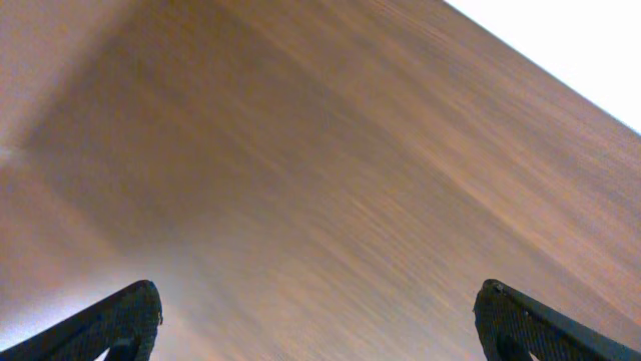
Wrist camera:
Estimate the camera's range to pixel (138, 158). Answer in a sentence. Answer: It's 35 cm away.
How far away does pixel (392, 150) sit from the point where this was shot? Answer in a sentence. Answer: I'd say 33 cm.
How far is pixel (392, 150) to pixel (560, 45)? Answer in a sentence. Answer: The distance is about 18 cm.
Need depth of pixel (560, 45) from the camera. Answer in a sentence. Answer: The depth is 30 cm.
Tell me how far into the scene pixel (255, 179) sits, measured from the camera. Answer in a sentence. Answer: Its depth is about 34 cm.
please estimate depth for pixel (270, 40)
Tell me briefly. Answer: Around 35 cm.
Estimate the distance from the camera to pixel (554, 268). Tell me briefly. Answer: 31 cm, roughly.
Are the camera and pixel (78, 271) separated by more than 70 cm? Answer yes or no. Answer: No.
